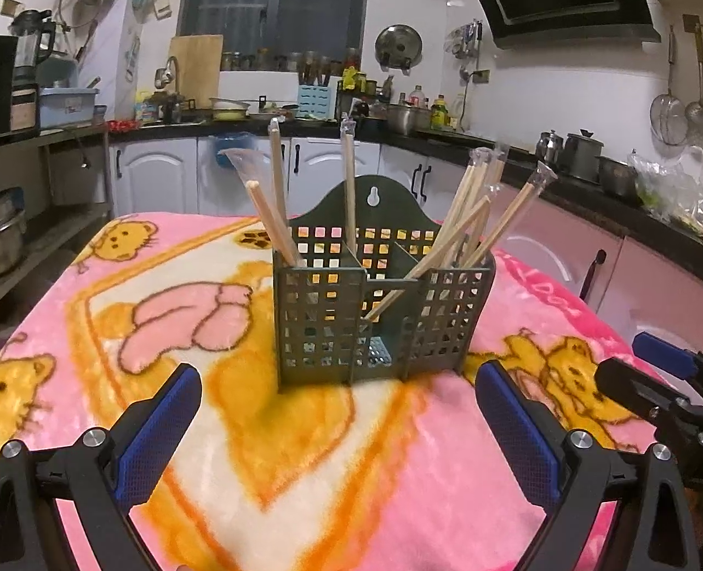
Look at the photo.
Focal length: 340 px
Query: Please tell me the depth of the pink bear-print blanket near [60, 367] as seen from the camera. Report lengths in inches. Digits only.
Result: 8.8
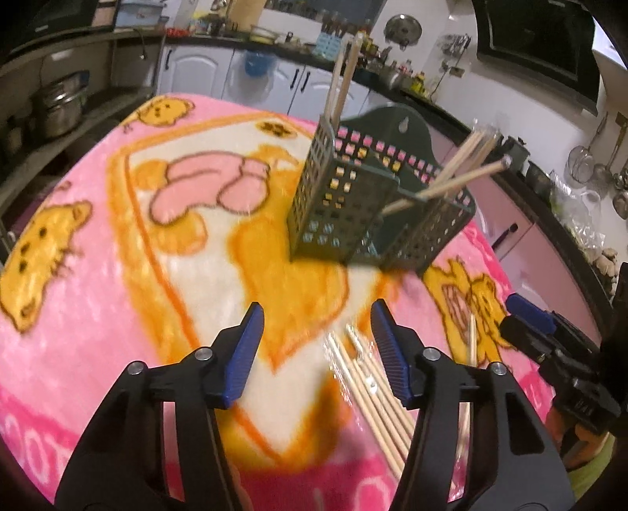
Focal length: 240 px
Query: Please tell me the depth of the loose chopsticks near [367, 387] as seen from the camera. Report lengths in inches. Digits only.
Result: 6.5
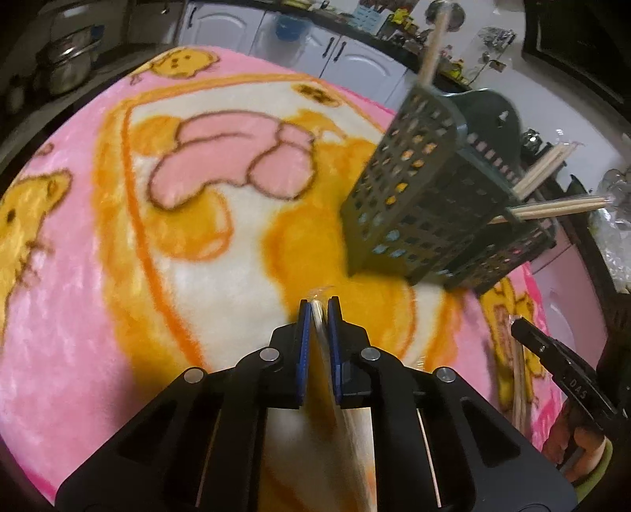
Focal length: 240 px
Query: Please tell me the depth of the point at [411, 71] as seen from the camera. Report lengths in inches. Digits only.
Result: 38.1
